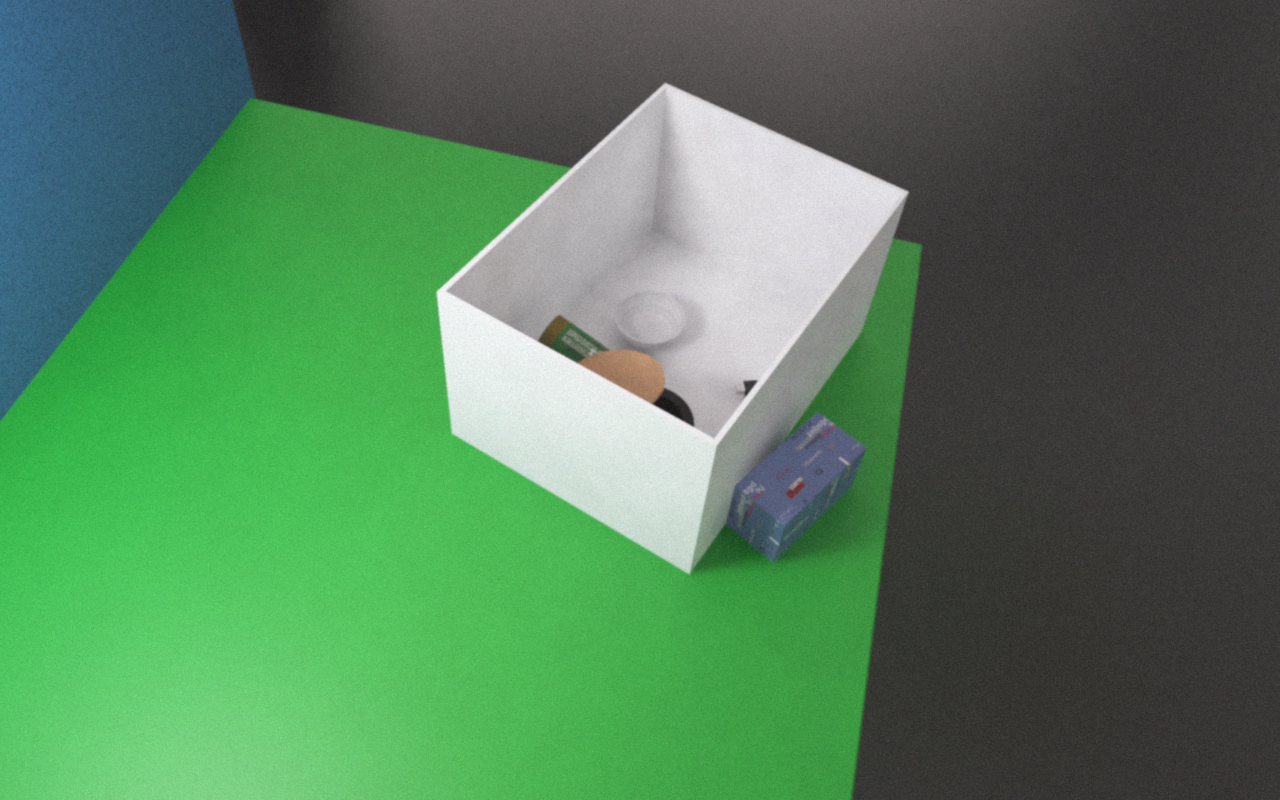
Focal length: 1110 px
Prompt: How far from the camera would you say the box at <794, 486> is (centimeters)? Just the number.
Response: 110.0

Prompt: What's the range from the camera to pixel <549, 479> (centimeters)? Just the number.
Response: 114.6

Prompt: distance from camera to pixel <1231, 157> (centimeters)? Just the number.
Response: 267.5

